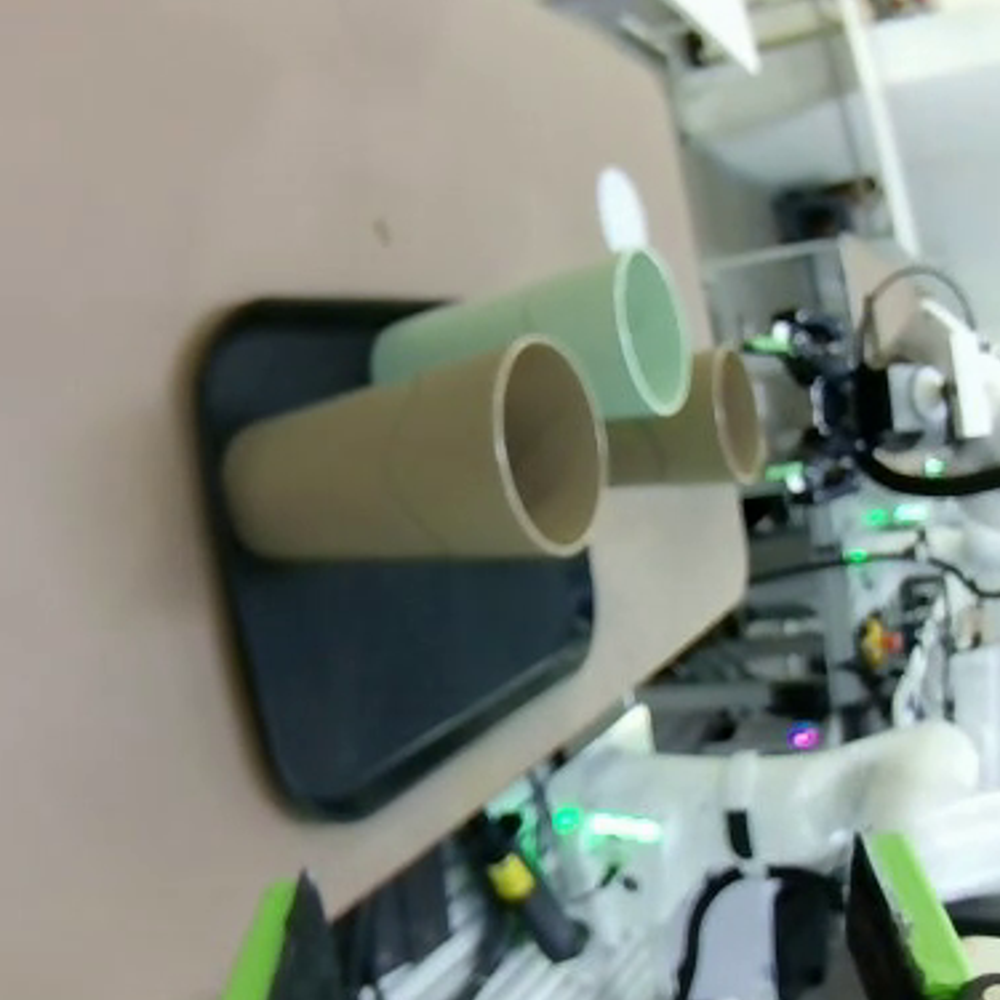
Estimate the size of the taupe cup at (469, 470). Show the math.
Actual size ≈ 16.6 cm
Edges: (247, 541), (600, 429)
Apparent size = √((600 - 247)² + (541 - 429)²) = 370 px
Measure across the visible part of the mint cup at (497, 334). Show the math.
Actual size ≈ 16.9 cm
Edges: (380, 334), (686, 334)
Apparent size = 686 - 380 = 306 px
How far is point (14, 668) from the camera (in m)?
0.334
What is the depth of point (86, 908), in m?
0.344
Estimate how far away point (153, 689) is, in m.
0.390
